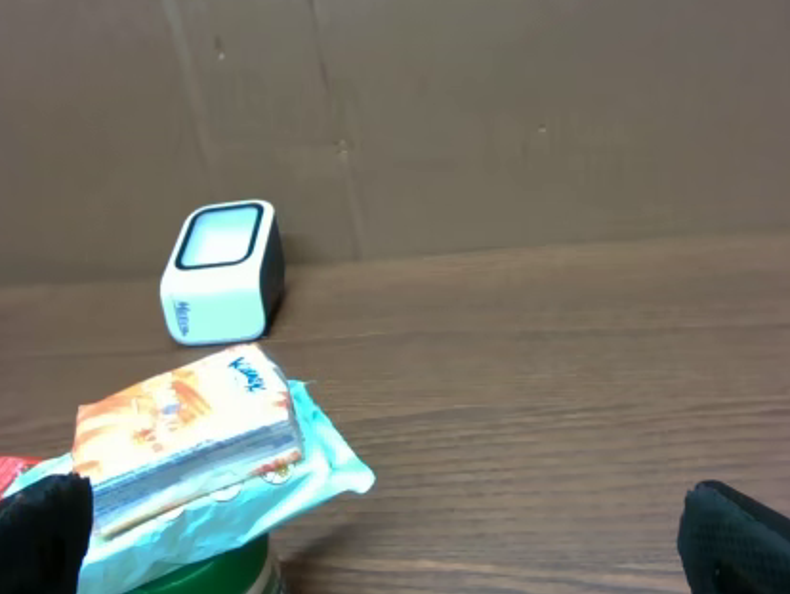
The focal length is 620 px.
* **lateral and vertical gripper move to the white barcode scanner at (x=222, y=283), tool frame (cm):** left: 13.9 / down: 14.1
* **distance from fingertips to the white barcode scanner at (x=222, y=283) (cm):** 43.7
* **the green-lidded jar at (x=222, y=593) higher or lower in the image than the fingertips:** lower
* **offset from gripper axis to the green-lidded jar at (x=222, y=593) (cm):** left: 6.0 / down: 12.1
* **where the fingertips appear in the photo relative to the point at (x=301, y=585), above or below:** above
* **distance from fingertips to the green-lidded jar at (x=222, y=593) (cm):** 15.8
